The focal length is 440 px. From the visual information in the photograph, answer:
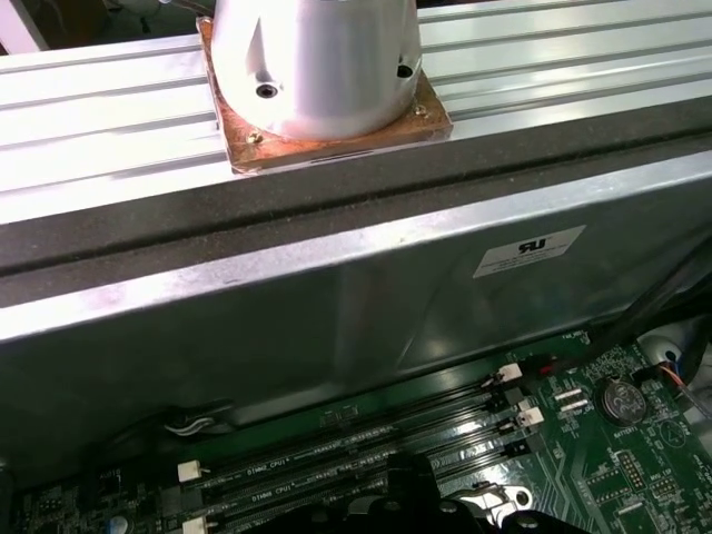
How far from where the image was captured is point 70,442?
5.85 inches

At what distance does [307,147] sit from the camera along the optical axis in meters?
0.297

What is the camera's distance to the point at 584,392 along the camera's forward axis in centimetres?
21.6

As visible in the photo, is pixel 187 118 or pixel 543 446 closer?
pixel 543 446

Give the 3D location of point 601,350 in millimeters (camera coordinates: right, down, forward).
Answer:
(96, 31, 172)

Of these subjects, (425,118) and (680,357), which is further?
(425,118)

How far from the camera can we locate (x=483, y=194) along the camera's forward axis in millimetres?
77

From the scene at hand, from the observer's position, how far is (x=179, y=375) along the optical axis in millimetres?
129

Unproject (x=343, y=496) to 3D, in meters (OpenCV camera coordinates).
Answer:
(-0.006, 0.093, 0.181)

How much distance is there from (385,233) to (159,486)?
0.559 feet

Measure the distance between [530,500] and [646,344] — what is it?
116 mm

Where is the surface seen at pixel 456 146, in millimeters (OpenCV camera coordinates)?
(18, -22, 78)

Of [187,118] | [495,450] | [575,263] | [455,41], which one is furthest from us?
[455,41]

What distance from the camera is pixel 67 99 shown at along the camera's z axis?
315 mm

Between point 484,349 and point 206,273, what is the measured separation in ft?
0.583

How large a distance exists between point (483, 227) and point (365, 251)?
21 mm

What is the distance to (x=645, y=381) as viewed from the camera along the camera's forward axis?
0.221m

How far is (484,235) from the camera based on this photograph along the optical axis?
0.251 ft

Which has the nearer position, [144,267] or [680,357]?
[144,267]

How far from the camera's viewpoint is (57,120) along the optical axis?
0.305 meters

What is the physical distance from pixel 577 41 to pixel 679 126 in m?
0.370

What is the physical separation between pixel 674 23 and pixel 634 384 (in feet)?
1.252

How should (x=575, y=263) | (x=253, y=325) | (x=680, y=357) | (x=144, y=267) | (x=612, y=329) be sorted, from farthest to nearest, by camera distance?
(x=680, y=357) → (x=612, y=329) → (x=575, y=263) → (x=253, y=325) → (x=144, y=267)
